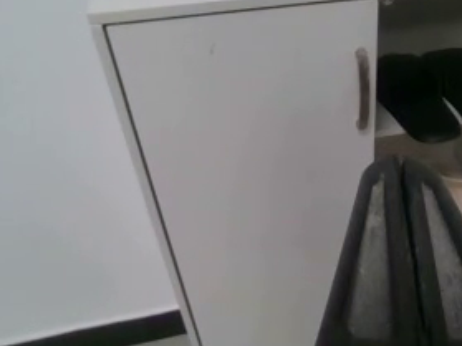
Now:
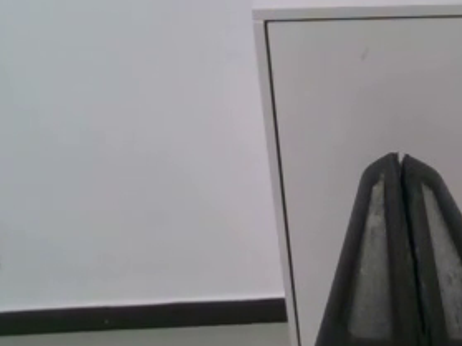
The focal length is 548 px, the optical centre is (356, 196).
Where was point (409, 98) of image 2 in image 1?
[265, 88]
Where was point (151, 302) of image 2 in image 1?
[46, 335]
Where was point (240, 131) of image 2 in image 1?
[114, 144]
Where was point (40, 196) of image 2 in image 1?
out of view
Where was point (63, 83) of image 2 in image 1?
out of view
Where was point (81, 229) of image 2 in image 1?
out of view
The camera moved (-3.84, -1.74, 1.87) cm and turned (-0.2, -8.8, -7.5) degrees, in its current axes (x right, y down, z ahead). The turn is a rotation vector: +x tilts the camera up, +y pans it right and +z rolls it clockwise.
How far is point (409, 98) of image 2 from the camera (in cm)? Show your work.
In image 1: (265, 88)
Lens distortion: small
Corrected for the turn = (265, 88) rotated by (0.2, 8.8, 7.5) degrees = (364, 82)
Shift in x = 364 − 409 = -45 px
Pixels from centre = 364 − 356 = 8 px
Depth = (focal length × move right − pixels from centre × move ahead) / shift = (548 × (-3.84) − 8 × 1.87) / (-45) = (-2104.32 − 14.96) / (-45) = -2119.28 / (-45) = 47.1 cm
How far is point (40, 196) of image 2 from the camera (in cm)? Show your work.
In image 1: out of view, so can't triangulate
Depth ≈ 81.0 cm
